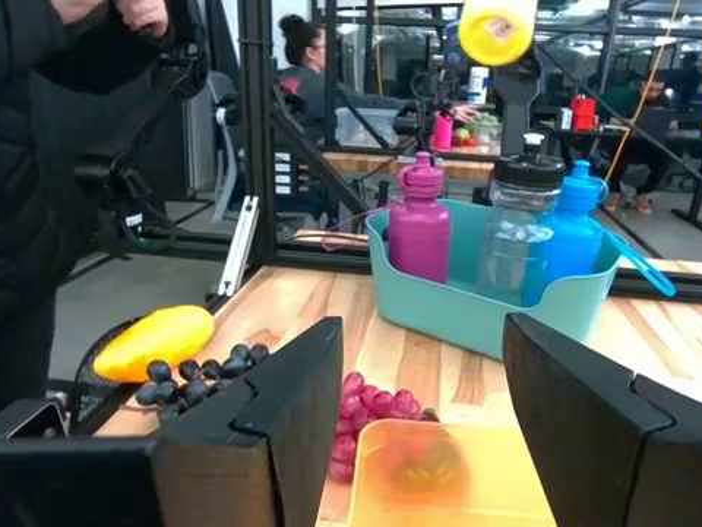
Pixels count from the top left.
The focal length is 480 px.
Prompt: How far is point (408, 346) from me, looking through this camera? Round it. Tell me briefly.
Response: Around 53 centimeters.

Prompt: How far is point (141, 299) from me, looking through this camera? Round it. Tell me briefly.
Response: Around 249 centimeters.

Prompt: How far is point (565, 120) from me, looking through this camera? Round it. Tell me briefly.
Response: Around 343 centimeters.

Prompt: How far is point (183, 314) from me, looking through this camera? Round it. Tell me briefly.
Response: Around 49 centimeters.

Prompt: How far is point (259, 98) from me, looking through this camera? Round it. Tell me briefly.
Response: Around 65 centimeters.

Prompt: How far is point (56, 403) from me, looking through this camera? Round it. Tell me briefly.
Response: Around 35 centimeters.

